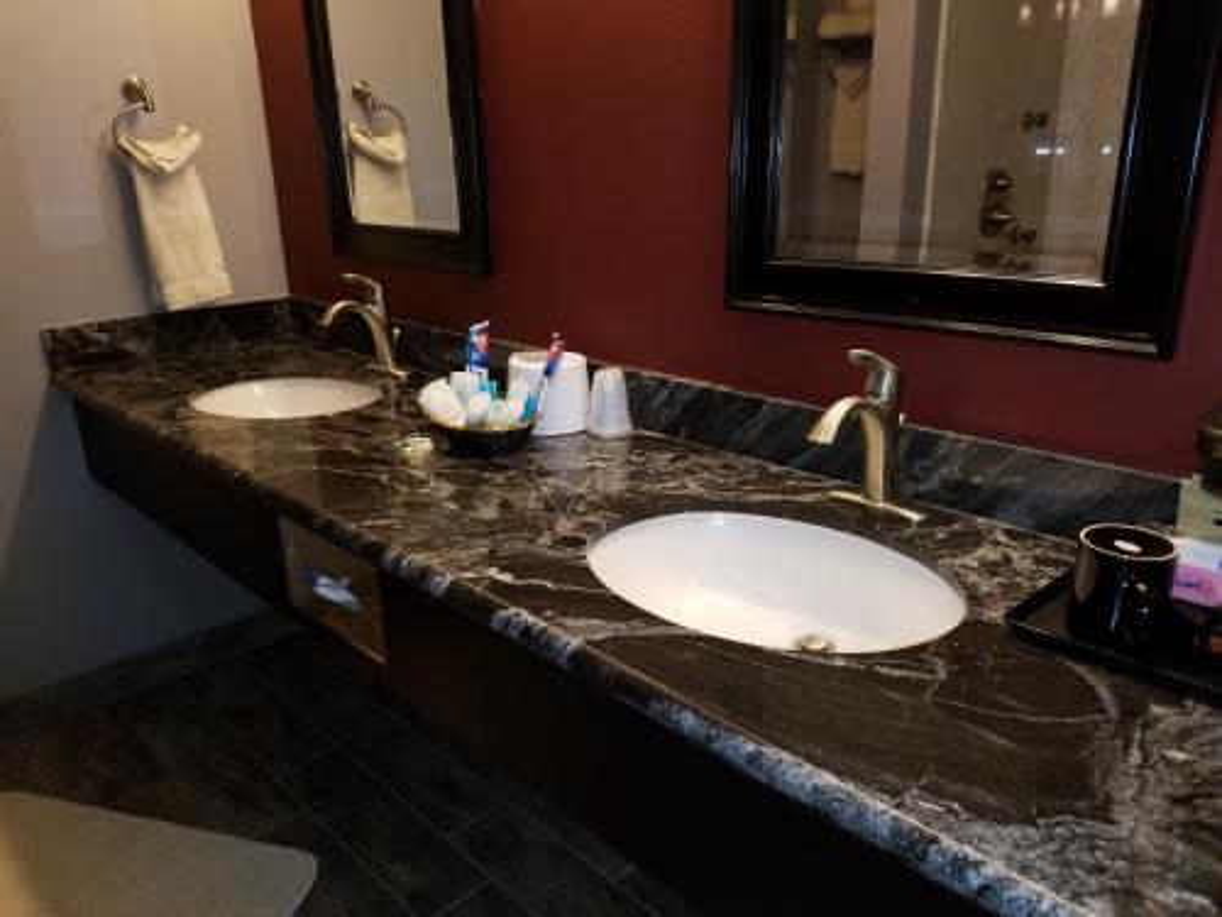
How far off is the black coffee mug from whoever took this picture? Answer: Roughly 1.24 m.
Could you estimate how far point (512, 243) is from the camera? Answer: Roughly 2.03 m.
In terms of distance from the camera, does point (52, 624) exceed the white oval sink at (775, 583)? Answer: Yes.
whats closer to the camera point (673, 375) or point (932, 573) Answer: Point (932, 573).
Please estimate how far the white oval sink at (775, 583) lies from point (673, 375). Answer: Roughly 0.38 m.
